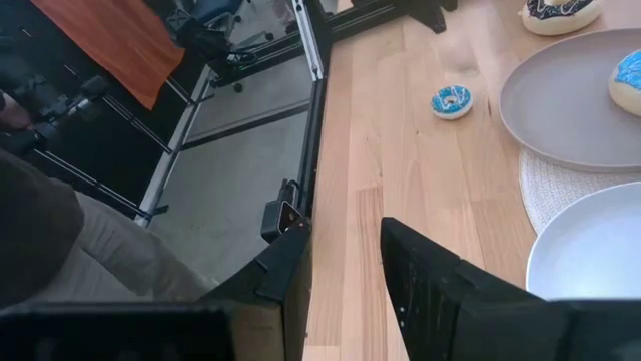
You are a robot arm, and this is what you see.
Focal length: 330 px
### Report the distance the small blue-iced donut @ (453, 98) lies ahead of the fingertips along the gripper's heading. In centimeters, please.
32.4 cm

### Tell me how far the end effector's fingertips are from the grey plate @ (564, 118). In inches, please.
13.8 in

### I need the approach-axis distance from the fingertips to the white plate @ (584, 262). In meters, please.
0.125 m

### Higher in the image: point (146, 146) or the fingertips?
point (146, 146)

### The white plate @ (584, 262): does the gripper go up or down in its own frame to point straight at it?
down

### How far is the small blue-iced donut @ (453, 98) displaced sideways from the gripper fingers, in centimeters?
right 15.8 cm

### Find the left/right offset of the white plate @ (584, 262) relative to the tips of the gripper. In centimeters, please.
right 20.4 cm

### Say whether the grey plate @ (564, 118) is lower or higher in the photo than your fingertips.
higher

